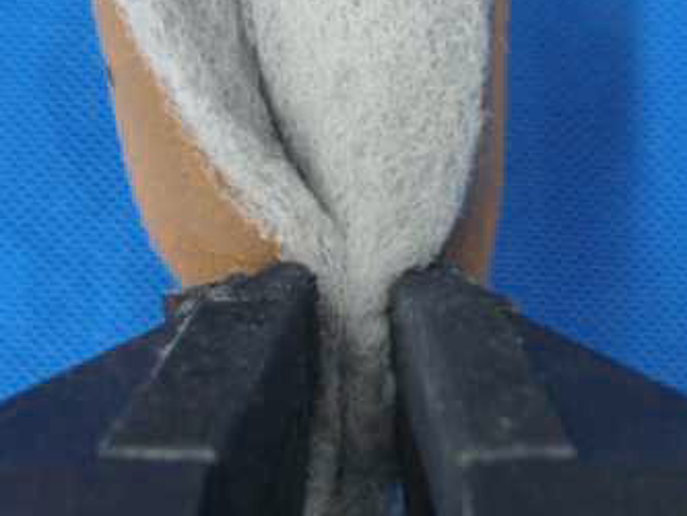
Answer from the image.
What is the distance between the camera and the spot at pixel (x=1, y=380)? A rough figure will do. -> ~18 centimeters
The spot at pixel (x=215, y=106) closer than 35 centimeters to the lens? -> Yes
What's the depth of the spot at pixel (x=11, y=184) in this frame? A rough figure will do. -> ~18 centimeters
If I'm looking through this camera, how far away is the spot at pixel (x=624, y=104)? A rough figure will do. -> ~19 centimeters
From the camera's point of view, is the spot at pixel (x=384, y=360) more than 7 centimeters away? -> Yes
